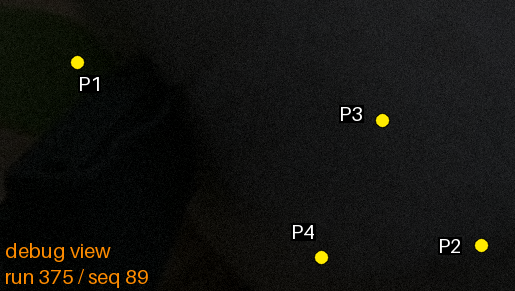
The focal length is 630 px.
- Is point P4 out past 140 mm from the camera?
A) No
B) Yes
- A
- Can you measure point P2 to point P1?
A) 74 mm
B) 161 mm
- A
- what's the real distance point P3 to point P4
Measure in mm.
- 21 mm
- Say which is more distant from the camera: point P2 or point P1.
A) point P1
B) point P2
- A
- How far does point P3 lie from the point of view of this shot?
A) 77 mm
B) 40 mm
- A
